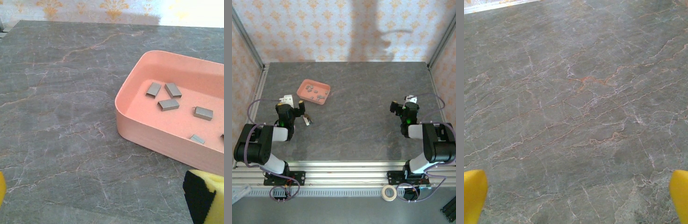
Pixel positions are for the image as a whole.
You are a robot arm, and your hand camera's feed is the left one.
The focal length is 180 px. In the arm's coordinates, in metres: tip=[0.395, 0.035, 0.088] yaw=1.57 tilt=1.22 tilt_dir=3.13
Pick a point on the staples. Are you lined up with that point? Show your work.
Staples: pixel (168, 103)
Spot straight below the gripper: (91, 220)
Offset right in the image: about 0.096 m
Offset up in the image: about 0.125 m
Image right, in the arm's axes = (cos(yaw), sin(yaw)) = (cos(1.57), sin(1.57)) = (0.001, 1.000)
Image up, in the arm's axes = (-sin(yaw), cos(yaw)) = (-1.000, 0.001)
Move = offset right * image right + offset up * image up = 0.096 * (0.001, 1.000) + 0.125 * (-1.000, 0.001) = (-0.125, 0.096) m
Target = tip + move = (0.395, 0.035) + (-0.125, 0.096) = (0.270, 0.131) m
Length of the move = sqrt((-0.125)^2 + 0.096^2) = 0.158 m
Lined up (within 0.02 m)? 0.158 >= 0.02, so no
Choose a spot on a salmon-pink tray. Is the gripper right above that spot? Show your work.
Salmon-pink tray: pixel (148, 135)
Spot straight below the gripper: (91, 220)
Offset right in the image: about 0.053 m
Offset up in the image: about 0.063 m
Image right, in the arm's axes = (cos(yaw), sin(yaw)) = (cos(1.57), sin(1.57)) = (0.001, 1.000)
Image up, in the arm's axes = (-sin(yaw), cos(yaw)) = (-1.000, 0.001)
Move = offset right * image right + offset up * image up = 0.053 * (0.001, 1.000) + 0.063 * (-1.000, 0.001) = (-0.063, 0.053) m
Target = tip + move = (0.395, 0.035) + (-0.063, 0.053) = (0.332, 0.088) m
Length of the move = sqrt((-0.063)^2 + 0.053^2) = 0.082 m
Lined up (within 0.02 m)? 0.082 >= 0.02, so no
